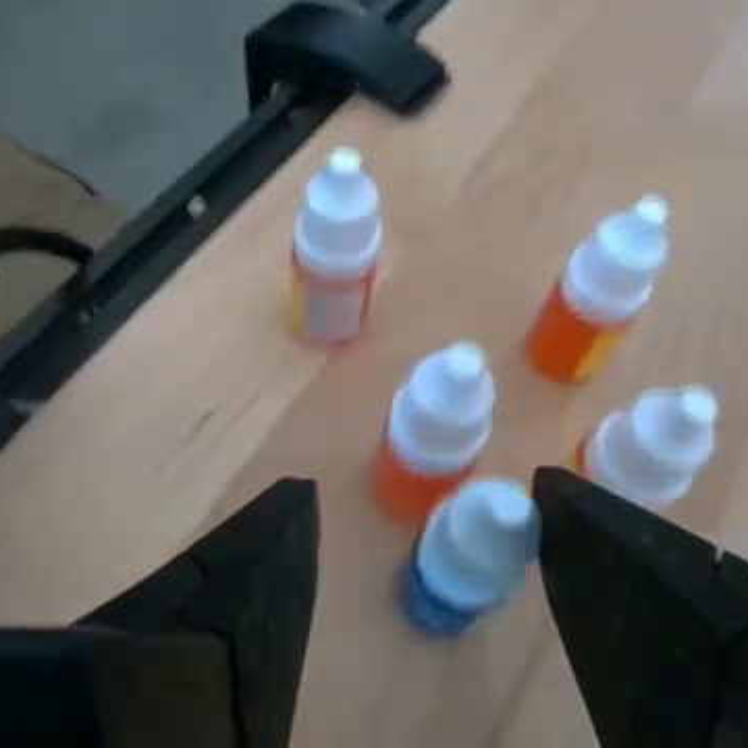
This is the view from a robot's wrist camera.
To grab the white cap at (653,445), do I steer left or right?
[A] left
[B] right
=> B
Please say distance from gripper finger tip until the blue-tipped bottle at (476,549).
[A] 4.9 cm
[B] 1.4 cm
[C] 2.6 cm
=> B
